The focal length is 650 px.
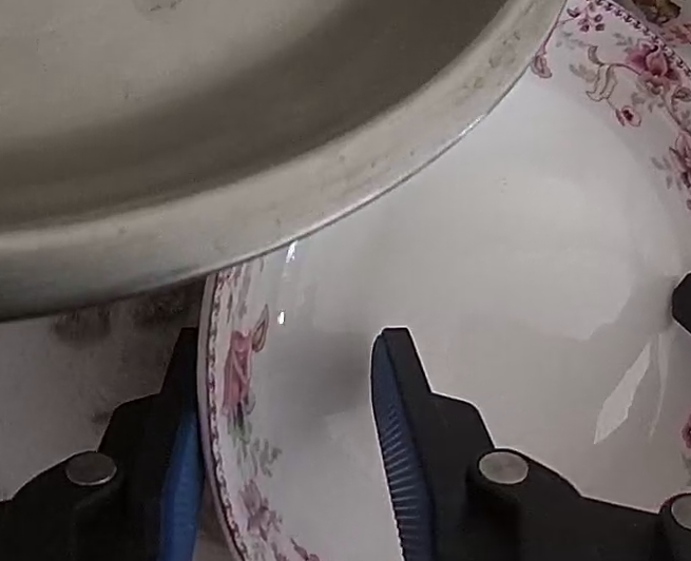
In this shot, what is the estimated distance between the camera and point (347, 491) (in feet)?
0.434

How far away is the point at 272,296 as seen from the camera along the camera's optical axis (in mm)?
126

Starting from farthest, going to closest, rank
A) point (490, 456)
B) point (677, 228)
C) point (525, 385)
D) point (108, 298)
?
point (677, 228)
point (525, 385)
point (490, 456)
point (108, 298)

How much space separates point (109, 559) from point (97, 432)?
0.165ft

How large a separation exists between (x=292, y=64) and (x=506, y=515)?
0.249ft

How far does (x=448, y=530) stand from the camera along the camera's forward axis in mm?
77

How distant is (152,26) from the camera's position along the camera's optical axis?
0.323 ft

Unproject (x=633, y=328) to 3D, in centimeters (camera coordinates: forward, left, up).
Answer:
(17.5, -8.3, -1.6)

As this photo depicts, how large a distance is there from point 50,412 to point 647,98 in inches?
6.78

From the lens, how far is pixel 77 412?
11.4 centimetres

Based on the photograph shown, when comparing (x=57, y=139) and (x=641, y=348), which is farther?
(x=641, y=348)

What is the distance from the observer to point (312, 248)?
131 mm

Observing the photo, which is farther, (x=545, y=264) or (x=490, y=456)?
(x=545, y=264)

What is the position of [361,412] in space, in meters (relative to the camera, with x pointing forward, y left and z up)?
(0.136, -0.004, -0.028)

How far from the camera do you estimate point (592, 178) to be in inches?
6.67

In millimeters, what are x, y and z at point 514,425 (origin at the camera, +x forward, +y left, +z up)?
(154, -42, -36)

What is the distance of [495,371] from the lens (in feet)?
0.499

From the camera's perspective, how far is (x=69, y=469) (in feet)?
0.255

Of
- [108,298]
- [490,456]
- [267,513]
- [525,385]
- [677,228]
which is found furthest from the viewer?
[677,228]

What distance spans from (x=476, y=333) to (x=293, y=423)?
0.161ft

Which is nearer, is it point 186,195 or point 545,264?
point 186,195

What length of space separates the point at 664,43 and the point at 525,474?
134 millimetres
